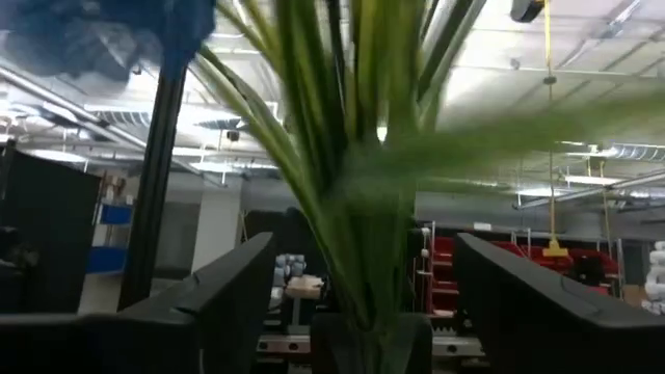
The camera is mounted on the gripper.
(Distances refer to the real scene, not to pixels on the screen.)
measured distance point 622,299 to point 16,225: 5.07m.
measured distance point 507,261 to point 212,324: 0.07m.
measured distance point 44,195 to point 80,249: 0.58m.
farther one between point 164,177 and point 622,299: Point 622,299.
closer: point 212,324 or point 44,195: Point 212,324.
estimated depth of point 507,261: 0.08m.
